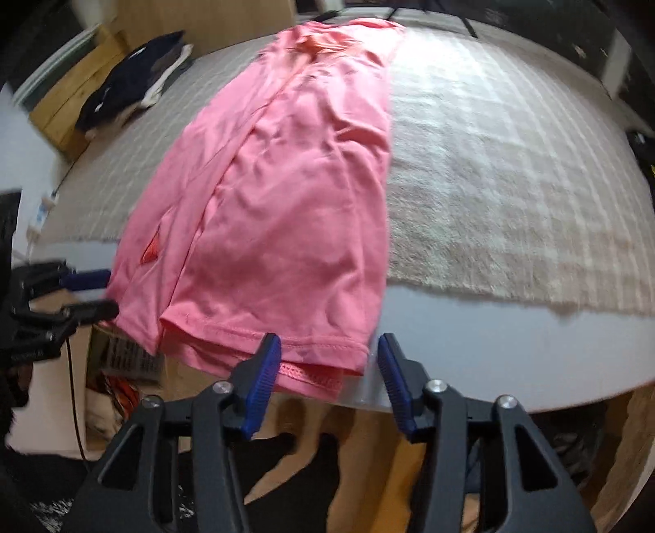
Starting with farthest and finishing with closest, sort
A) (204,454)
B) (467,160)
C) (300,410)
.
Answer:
(300,410) > (467,160) > (204,454)

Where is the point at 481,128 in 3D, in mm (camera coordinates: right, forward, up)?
(172, 208, 161)

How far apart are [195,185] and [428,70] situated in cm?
36.0

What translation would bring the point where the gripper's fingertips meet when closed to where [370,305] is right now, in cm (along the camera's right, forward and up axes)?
(2.4, 1.2, 1.8)

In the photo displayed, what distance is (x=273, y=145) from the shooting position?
0.635 feet

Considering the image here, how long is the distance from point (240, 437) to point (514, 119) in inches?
15.48

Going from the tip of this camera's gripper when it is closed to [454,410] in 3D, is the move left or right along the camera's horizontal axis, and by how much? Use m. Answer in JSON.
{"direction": "right", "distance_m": 0.039}

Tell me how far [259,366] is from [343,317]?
0.185 ft

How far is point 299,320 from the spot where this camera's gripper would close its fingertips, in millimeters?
22

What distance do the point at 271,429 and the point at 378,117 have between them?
3.286 ft

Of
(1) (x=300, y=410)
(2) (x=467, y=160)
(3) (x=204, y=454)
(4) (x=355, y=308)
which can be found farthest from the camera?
(1) (x=300, y=410)

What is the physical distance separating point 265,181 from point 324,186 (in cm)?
4.7

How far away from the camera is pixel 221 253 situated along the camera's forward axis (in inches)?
6.12

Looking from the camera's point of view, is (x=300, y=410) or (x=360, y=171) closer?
(x=360, y=171)

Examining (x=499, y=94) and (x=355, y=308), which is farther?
(x=499, y=94)

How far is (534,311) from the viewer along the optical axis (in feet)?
0.46

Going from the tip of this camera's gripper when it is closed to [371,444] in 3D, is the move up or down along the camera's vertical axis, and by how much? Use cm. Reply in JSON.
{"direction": "down", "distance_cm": 56.5}

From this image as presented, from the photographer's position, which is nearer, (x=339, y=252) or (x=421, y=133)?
(x=339, y=252)

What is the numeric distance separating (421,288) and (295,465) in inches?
37.19

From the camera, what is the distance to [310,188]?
163mm

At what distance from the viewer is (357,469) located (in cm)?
69.9

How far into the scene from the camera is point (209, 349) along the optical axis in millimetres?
144

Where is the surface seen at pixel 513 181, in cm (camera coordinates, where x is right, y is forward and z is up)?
(17.8, 17.9, 8.7)

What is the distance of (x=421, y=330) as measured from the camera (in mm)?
149

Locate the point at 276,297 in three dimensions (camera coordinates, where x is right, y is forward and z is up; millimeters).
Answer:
(-30, 148, -15)

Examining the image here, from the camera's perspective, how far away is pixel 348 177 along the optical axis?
0.17 m

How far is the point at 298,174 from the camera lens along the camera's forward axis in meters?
0.17
